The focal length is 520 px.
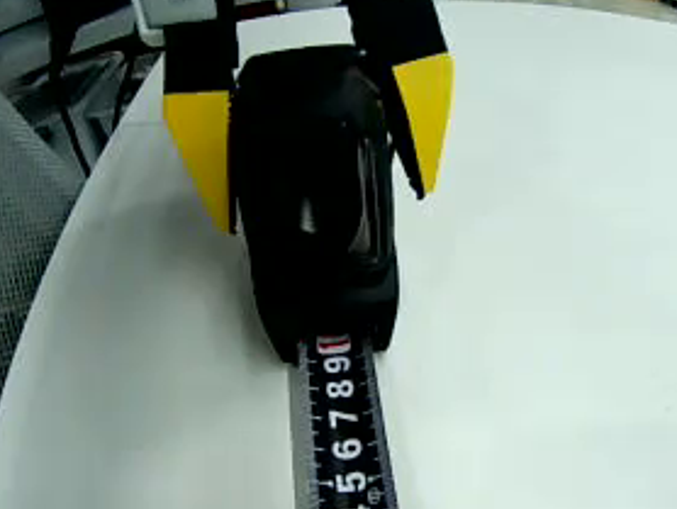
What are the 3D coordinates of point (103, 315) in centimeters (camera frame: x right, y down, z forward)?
(-9.6, 2.2, 19.6)

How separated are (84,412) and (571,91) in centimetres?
33.8

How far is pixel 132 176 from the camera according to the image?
10.84 inches

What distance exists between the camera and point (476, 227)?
21.5cm

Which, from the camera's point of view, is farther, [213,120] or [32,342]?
[32,342]

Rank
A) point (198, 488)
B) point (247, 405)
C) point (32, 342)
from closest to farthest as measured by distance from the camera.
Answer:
point (198, 488) < point (247, 405) < point (32, 342)

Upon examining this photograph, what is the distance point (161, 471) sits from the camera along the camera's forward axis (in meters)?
0.14

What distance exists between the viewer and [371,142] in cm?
13.8

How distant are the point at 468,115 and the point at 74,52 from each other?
3.183 ft

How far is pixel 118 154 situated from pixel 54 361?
15.8 cm

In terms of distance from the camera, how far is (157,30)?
0.14 metres

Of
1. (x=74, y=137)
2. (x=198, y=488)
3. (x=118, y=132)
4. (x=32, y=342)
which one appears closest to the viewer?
(x=198, y=488)

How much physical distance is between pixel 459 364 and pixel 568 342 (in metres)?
0.04

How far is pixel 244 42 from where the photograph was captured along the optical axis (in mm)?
433

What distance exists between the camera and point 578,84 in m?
0.33

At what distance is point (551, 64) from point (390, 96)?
0.849ft

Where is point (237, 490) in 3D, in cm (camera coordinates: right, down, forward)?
(-3.0, 6.8, 13.8)

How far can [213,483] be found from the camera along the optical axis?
0.458 ft

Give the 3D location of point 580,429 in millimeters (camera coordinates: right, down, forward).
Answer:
(76, 52, 142)

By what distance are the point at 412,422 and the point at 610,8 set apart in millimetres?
3591

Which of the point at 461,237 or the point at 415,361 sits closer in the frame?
the point at 415,361

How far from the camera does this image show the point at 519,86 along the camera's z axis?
322mm

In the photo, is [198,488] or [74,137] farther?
[74,137]
